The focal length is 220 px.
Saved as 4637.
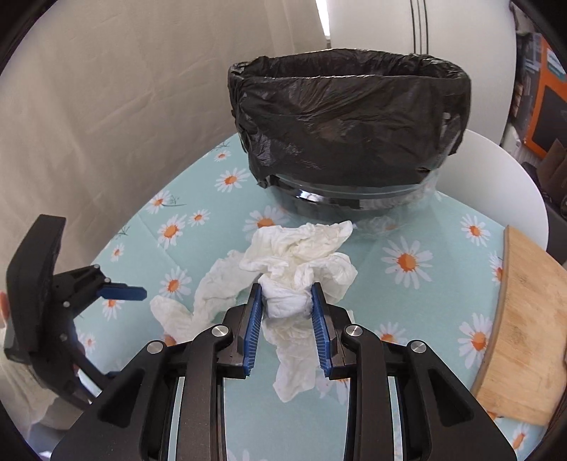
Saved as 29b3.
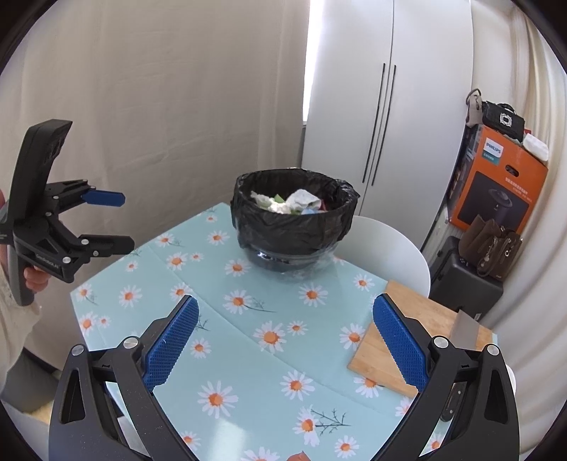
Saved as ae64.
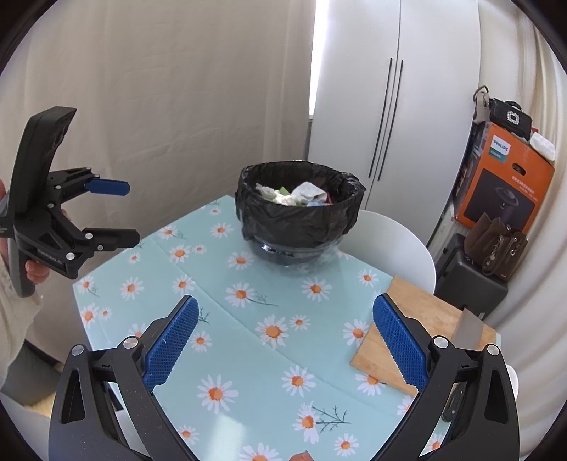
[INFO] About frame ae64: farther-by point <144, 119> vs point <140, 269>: 3.6in
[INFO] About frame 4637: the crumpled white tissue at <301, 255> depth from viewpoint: 5.2in
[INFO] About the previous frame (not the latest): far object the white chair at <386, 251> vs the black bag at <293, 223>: The white chair
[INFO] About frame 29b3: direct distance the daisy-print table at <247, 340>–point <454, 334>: 17.5in
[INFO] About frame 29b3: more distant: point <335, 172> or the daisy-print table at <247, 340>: Point <335, 172>
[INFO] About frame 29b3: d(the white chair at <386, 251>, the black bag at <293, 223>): 13.7in
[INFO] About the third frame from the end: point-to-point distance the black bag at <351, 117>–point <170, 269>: 11.0in
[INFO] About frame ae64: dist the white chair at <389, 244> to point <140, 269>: 25.9in
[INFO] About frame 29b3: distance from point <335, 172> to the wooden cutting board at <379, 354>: 49.8in
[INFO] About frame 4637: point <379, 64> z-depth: 8.5in
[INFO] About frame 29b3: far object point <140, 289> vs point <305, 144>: Point <305, 144>
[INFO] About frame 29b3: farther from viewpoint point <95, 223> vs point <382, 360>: Point <95, 223>
